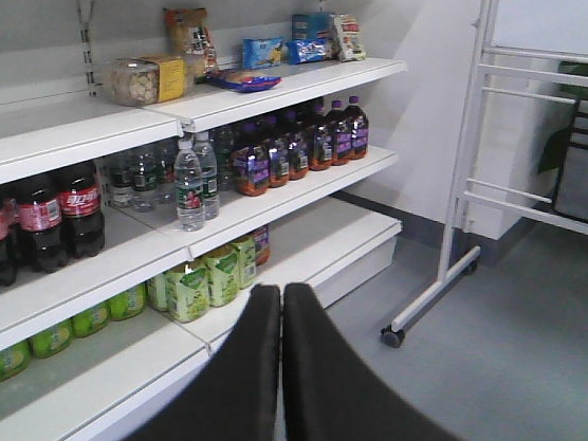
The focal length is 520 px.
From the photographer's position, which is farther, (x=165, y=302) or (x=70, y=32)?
(x=165, y=302)

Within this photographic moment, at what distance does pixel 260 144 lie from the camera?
138.8cm

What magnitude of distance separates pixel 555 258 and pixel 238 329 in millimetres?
2138

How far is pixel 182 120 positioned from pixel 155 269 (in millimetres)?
326

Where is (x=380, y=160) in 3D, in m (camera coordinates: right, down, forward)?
(0.277, -0.195, 1.692)

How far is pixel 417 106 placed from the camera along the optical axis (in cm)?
187.5

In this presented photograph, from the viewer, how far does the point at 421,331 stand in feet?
5.238

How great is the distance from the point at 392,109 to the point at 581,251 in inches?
35.62

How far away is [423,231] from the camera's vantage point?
2051 millimetres

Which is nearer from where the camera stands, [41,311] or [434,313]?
[41,311]

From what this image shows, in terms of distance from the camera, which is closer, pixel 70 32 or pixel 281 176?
pixel 70 32

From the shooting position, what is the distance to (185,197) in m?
1.204

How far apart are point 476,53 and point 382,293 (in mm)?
810

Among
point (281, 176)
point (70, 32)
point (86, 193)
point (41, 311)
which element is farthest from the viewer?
point (281, 176)

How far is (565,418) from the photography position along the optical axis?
1.314 m

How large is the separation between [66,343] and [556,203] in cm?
125.1

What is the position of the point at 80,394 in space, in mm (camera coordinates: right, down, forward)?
(-448, 367, 1120)

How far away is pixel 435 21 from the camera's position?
1723mm

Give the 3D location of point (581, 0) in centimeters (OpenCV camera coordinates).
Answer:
(63.8, -49.1, 116.8)

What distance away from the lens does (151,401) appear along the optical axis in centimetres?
117.5

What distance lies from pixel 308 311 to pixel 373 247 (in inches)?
65.79

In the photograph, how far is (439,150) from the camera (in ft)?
6.179

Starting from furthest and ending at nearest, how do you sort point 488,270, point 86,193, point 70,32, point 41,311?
1. point 488,270
2. point 70,32
3. point 86,193
4. point 41,311
